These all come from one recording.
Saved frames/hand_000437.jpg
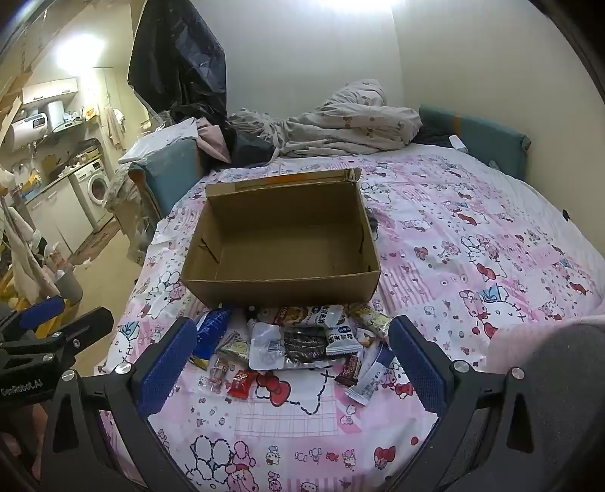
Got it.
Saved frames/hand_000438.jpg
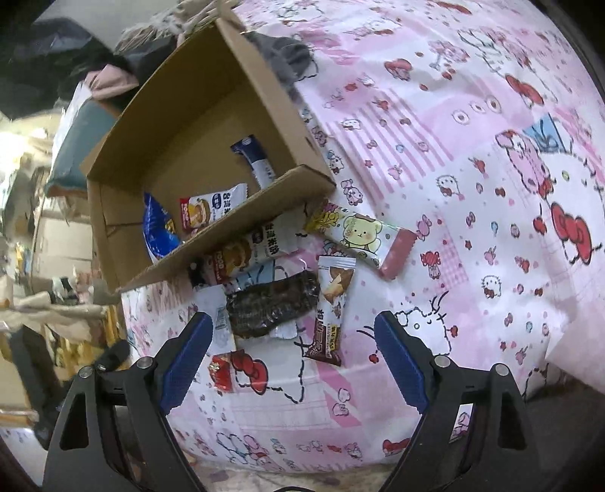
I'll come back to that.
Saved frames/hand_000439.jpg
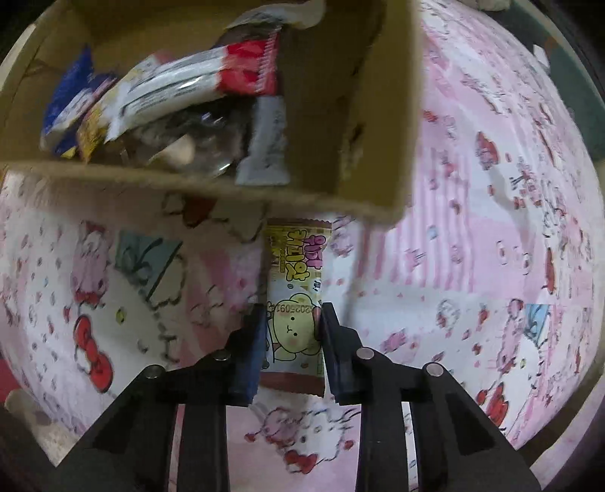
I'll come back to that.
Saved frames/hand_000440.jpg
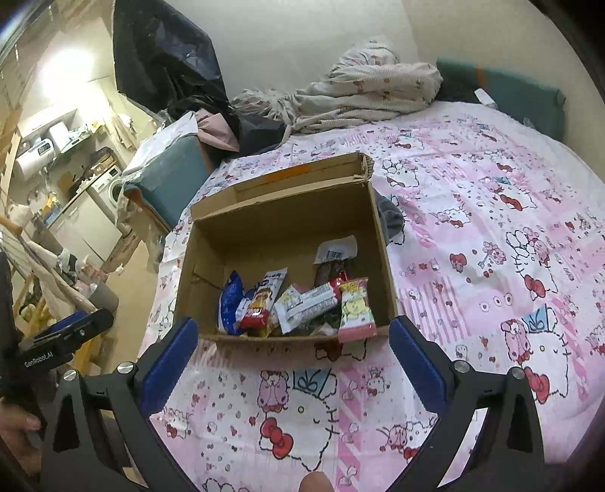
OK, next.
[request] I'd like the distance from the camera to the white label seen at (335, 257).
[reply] Roughly 0.330 m.
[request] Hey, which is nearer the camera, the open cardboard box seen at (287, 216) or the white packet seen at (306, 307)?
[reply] The white packet.
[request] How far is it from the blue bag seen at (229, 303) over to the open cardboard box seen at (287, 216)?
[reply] Roughly 0.157 m.
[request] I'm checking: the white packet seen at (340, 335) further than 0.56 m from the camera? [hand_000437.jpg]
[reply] Nope.
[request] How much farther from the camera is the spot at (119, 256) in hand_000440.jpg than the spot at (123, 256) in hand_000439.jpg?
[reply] 1.894 m.
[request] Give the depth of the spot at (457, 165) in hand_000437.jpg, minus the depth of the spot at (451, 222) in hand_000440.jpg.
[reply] 0.442 m.
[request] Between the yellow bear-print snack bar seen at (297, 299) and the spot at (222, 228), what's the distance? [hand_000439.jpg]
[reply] Roughly 0.058 m.
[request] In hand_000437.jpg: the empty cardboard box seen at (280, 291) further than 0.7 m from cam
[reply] Nope.
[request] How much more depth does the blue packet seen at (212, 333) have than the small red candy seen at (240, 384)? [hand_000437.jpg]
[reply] Roughly 0.052 m.
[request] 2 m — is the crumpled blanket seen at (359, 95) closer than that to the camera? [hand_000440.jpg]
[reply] Yep.
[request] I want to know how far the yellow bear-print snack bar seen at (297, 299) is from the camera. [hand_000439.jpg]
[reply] Roughly 0.114 m.
